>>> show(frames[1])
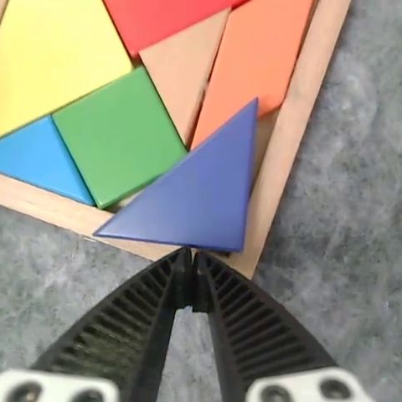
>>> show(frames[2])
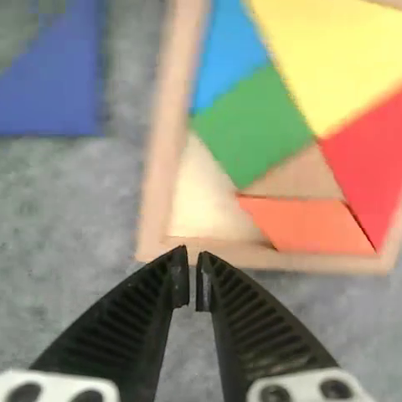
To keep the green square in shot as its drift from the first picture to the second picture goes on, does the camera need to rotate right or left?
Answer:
right
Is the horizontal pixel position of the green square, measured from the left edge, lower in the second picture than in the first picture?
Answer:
no
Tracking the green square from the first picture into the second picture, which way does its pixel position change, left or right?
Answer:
right
